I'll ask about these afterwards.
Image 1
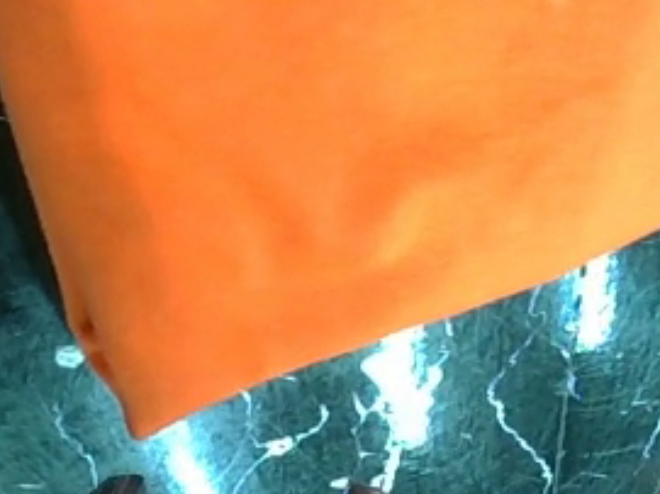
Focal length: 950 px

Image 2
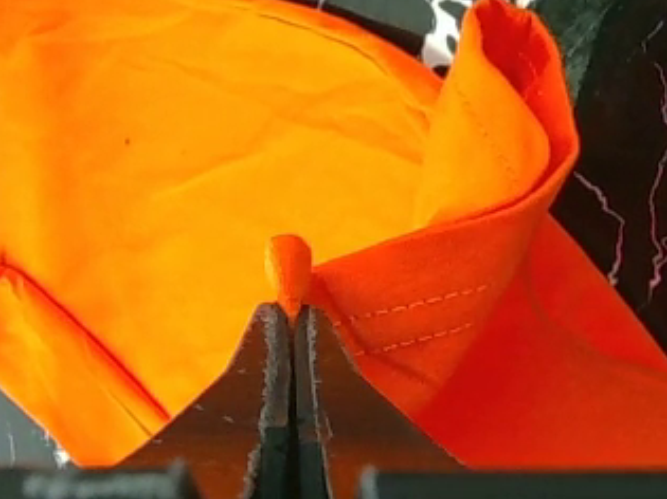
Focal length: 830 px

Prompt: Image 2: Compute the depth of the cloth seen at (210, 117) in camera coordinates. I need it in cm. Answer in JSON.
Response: {"estimate_cm": 37.4}

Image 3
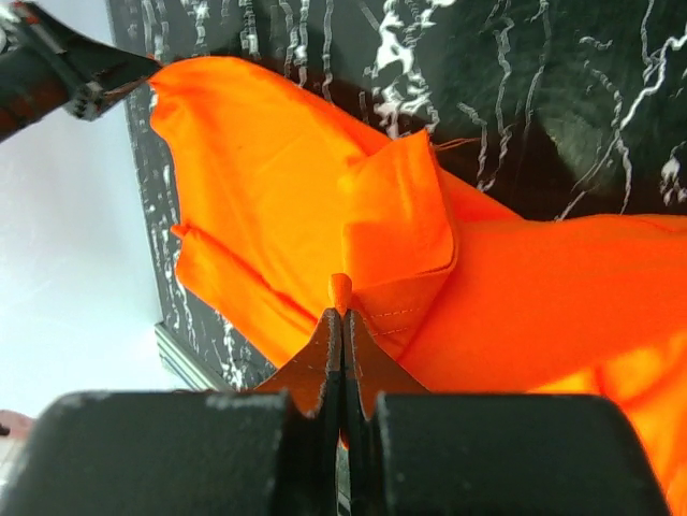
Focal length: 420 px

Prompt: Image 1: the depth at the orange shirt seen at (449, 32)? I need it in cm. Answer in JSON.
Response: {"estimate_cm": 13.7}

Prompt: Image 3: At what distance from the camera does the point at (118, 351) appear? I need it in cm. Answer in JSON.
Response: {"estimate_cm": 80.3}

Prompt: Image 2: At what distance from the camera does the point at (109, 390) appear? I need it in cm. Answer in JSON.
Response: {"estimate_cm": 48.6}

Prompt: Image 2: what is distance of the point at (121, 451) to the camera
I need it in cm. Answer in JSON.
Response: {"estimate_cm": 49.9}

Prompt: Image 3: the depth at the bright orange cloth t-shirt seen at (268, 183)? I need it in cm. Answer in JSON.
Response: {"estimate_cm": 40.5}

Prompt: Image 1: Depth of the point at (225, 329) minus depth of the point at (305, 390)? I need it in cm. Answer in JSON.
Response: {"estimate_cm": -5.2}

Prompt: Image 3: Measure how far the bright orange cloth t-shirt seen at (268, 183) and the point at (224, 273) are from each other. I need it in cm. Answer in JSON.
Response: {"estimate_cm": 16.3}

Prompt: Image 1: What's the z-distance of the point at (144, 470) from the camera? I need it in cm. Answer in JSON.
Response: {"estimate_cm": 18.2}

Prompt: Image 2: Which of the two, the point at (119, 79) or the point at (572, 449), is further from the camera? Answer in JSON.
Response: {"estimate": "point at (119, 79)"}

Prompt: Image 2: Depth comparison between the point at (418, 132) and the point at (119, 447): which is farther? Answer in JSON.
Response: {"estimate": "point at (119, 447)"}

